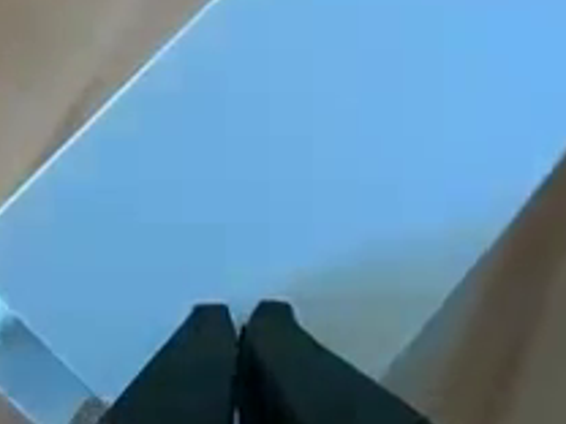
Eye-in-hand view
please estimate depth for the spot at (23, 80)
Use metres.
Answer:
0.159
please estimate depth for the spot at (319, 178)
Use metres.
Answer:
0.123
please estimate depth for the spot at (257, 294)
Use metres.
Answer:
0.116
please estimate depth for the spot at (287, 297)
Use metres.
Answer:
0.117
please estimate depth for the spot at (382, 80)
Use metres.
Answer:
0.128
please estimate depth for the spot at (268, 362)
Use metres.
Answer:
0.090
